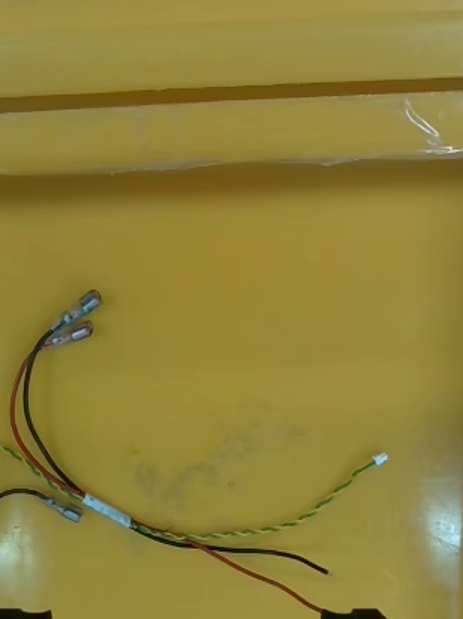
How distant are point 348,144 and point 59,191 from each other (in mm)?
111

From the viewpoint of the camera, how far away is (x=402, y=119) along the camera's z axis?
0.156 metres

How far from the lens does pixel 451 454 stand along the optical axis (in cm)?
25.6

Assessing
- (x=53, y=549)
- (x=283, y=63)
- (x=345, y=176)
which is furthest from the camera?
(x=53, y=549)

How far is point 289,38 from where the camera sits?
0.492ft

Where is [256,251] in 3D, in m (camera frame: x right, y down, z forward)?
(0.009, -0.022, 0.228)

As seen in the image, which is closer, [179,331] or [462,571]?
[179,331]

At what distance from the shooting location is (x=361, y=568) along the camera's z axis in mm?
270

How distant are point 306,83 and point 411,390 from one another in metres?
0.142

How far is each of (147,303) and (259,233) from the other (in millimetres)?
51

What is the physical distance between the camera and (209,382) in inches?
9.49

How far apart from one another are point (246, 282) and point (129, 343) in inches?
2.06

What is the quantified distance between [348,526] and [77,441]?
126mm

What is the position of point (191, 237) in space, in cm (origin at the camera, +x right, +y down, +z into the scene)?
(-1.5, -2.7, 22.5)

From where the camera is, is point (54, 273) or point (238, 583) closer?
point (54, 273)

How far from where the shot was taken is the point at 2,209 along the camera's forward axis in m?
0.217

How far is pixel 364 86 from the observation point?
0.153m

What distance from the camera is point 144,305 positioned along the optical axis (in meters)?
0.231

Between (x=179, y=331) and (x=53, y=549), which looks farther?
(x=53, y=549)

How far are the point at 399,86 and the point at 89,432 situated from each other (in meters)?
0.173

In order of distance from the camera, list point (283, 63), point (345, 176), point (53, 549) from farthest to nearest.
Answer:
point (53, 549) → point (345, 176) → point (283, 63)

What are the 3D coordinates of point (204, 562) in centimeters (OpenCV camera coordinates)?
(-1.2, 11.6, 26.4)

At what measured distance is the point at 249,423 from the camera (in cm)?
24.7
